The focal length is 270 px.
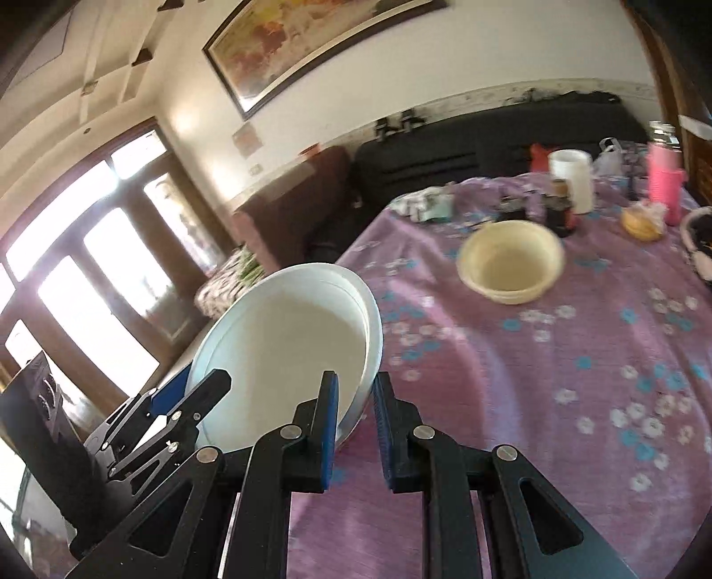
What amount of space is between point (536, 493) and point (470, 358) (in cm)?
25.6

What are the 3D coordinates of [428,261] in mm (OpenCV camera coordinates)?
(137, -82, 469)

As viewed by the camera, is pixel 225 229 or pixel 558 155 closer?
pixel 558 155

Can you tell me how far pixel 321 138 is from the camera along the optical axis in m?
1.802

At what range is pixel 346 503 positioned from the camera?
0.222m

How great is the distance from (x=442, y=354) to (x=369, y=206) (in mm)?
1469

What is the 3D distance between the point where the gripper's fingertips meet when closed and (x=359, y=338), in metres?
0.038

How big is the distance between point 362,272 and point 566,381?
412mm

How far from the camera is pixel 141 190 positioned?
219.0 cm

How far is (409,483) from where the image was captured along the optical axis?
0.205ft

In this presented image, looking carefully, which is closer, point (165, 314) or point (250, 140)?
point (250, 140)

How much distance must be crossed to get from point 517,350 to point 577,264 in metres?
0.181

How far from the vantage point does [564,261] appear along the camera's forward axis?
1.015ft

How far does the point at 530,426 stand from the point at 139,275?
324.1cm

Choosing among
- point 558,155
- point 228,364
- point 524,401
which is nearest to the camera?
point 228,364

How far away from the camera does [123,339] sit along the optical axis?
2098mm

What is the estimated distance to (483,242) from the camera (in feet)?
1.191

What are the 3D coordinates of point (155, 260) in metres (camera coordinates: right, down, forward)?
(-2.165, -0.517, 2.433)

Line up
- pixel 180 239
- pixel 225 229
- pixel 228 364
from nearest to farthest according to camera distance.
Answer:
pixel 228 364
pixel 180 239
pixel 225 229

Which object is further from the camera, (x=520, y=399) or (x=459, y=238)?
(x=459, y=238)

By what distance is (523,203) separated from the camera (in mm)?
375

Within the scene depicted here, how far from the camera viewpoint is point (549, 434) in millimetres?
182

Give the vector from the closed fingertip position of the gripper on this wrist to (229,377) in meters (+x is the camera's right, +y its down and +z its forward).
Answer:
(-0.082, 0.010, 0.036)

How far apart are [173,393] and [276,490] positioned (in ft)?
0.557

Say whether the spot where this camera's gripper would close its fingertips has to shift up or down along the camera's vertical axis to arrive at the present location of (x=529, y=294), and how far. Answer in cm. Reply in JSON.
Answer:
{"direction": "up", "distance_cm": 5.2}

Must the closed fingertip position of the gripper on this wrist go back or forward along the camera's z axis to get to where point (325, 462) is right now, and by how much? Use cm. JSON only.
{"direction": "back", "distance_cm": 6.1}

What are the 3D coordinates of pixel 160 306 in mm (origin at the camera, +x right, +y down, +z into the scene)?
(-2109, -9, 2486)
